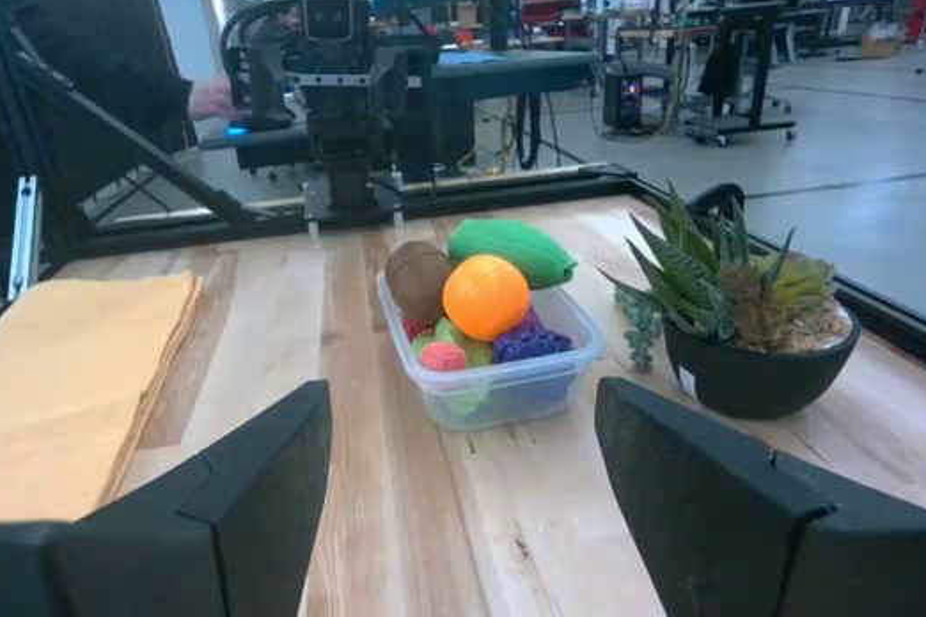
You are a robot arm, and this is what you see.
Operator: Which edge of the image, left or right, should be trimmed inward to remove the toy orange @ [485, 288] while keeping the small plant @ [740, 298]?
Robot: Left
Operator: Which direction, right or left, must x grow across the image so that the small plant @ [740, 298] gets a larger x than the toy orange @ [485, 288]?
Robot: Right
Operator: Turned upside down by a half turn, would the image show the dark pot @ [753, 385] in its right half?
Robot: No
